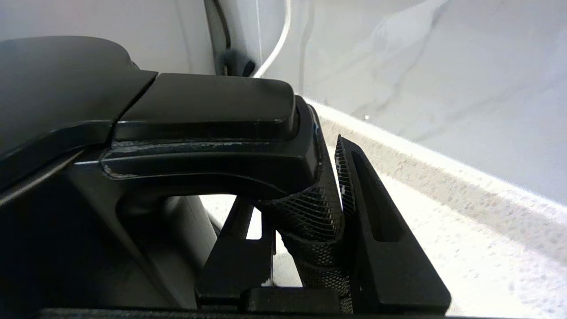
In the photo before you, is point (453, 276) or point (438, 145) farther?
point (438, 145)

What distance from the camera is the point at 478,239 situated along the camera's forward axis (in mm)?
274

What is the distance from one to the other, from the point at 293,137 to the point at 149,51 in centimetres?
35.9

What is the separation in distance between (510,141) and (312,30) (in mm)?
229

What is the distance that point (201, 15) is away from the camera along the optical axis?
386mm

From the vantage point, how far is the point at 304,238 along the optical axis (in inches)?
3.28

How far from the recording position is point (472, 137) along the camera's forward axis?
10.42 inches

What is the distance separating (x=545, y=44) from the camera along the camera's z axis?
0.652 ft

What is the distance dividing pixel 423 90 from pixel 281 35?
17.4 cm

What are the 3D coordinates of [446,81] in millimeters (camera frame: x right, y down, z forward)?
(147, -73, 258)

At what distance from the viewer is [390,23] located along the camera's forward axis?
269mm

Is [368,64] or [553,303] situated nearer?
[553,303]

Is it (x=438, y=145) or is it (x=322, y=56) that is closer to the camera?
(x=438, y=145)

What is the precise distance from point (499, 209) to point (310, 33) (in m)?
0.268

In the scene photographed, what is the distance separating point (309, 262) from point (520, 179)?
0.847 feet

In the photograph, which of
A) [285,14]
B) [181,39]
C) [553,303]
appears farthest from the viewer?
[181,39]

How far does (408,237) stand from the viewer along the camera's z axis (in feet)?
0.260

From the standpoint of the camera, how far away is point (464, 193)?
278 millimetres

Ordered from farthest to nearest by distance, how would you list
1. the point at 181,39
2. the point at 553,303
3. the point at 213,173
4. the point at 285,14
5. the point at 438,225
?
1. the point at 181,39
2. the point at 285,14
3. the point at 438,225
4. the point at 553,303
5. the point at 213,173

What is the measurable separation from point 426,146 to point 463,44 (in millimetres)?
105

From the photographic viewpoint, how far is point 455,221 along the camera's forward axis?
29.0cm

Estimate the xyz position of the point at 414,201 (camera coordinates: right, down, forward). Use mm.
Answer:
(141, 44, 312)

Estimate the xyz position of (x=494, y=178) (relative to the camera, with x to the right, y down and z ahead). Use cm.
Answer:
(19.6, 1.6, 26.6)
